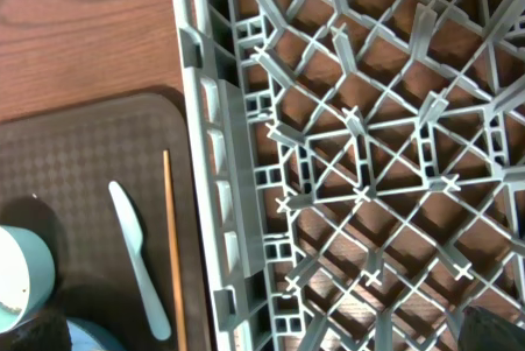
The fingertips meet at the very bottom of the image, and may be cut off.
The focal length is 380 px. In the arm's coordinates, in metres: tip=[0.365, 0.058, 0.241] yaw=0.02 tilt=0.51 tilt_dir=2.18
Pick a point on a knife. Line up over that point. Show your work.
Knife: pixel (141, 275)
Where the gripper would land: (351, 243)
Error right in the image ≈ -0.213 m
Error up in the image ≈ -0.042 m
Image right, in the arm's axes = (cos(yaw), sin(yaw)) = (cos(0.02), sin(0.02)) = (1.000, 0.020)
Image up, in the arm's axes = (-sin(yaw), cos(yaw)) = (-0.020, 1.000)
Move = error right × image right + error up × image up = -0.213 × (1.000, 0.020) + (-0.042) × (-0.020, 1.000) = (-0.212, -0.046) m
Target = tip + move = (0.365, 0.058) + (-0.212, -0.046) = (0.153, 0.012) m
Length of the move = √((-0.212)² + (-0.046)²) = 0.217 m
Lined up already (within 0.02 m)? 0.217 ≥ 0.02, so no
